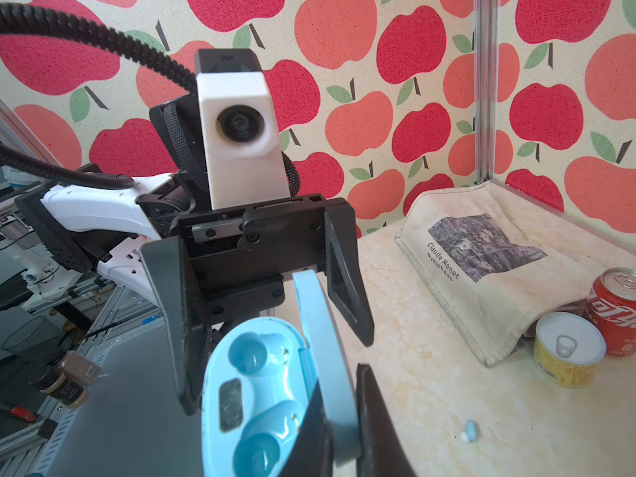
Q: Which way, left or right, should the yellow can near column 569, row 346 be pushed, as seen from the camera, to bring it to the middle of the picture?
A) right
B) left
A: B) left
Q: Would the NumPy slice img[:, :img.shape[1] // 2] include the yellow can near column 569, row 346?
A) no
B) yes
A: A) no
